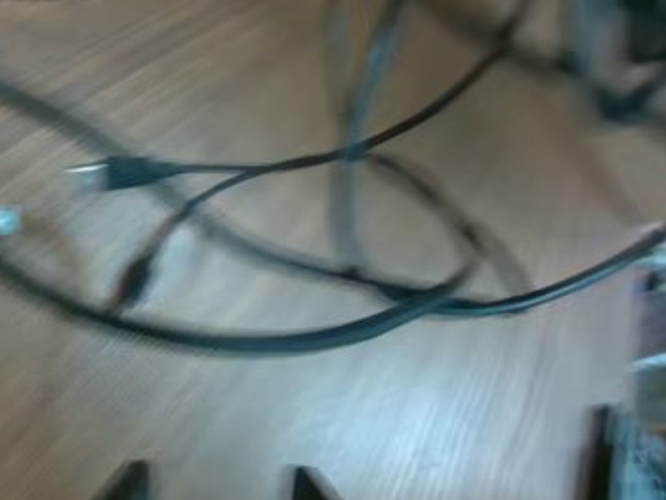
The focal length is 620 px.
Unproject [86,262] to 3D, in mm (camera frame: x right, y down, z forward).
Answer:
(-121, 6, 289)

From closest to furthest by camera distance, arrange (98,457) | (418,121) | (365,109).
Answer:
(98,457) → (365,109) → (418,121)

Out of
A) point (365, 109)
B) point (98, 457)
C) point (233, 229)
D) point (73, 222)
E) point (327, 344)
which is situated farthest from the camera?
point (365, 109)

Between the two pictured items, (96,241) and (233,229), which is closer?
(96,241)

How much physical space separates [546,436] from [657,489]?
131 mm

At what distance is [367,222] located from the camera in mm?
472

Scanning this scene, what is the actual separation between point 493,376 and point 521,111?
37.0 centimetres

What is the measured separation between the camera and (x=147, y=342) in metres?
0.300

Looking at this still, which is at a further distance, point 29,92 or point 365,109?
point 365,109

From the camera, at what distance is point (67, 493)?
0.806ft

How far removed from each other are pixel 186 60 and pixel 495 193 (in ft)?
1.192

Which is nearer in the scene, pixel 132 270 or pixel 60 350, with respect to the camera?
pixel 60 350

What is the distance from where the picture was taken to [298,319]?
38.4 centimetres

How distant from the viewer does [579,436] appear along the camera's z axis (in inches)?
23.65

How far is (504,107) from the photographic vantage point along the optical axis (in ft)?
2.416

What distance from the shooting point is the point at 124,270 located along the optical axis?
305 mm

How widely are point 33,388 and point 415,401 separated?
270 mm

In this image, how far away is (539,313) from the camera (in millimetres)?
625

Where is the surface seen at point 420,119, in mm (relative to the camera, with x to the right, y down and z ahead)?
(76, -118, 589)

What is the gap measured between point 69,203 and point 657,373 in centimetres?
268.1

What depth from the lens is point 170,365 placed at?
12.02 inches

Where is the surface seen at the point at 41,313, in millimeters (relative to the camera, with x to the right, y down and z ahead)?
(-133, 29, 264)

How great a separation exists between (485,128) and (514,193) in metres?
0.073
